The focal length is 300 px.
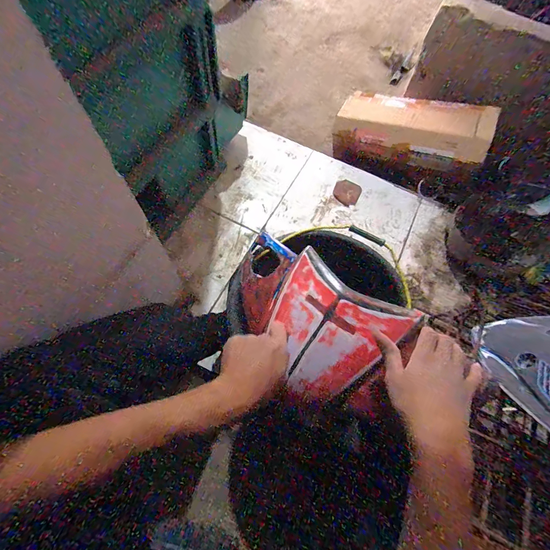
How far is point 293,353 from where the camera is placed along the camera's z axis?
0.423 metres

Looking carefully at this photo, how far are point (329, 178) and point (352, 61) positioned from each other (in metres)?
0.939

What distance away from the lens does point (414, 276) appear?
0.864 metres

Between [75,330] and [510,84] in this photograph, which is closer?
[75,330]

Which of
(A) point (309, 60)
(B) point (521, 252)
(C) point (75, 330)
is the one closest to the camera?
(C) point (75, 330)

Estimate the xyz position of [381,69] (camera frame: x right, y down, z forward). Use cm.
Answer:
(52.2, -100.6, 148.0)

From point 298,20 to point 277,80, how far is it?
1.938ft

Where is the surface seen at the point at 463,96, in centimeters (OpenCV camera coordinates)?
(58.7, -55.8, 94.1)

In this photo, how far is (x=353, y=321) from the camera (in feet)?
1.325

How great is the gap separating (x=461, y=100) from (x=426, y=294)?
2.075ft

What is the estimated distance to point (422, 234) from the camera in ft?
3.014

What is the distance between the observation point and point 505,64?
84.6cm

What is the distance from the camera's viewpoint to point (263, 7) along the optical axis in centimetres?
171.7

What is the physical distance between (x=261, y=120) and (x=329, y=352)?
3.696 ft

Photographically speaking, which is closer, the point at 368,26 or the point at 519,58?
the point at 519,58

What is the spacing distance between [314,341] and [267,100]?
1.248 meters

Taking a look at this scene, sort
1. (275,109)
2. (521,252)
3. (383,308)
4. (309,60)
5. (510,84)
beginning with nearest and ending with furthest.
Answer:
(383,308) < (521,252) < (510,84) < (275,109) < (309,60)

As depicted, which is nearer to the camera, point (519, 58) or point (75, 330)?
point (75, 330)

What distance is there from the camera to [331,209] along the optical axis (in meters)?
0.942

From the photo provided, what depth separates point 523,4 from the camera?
0.830 metres

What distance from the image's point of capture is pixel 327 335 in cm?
41.2

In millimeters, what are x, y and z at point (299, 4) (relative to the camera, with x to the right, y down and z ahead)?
(145, -1583, 1764)

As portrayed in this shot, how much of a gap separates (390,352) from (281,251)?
23.6 centimetres
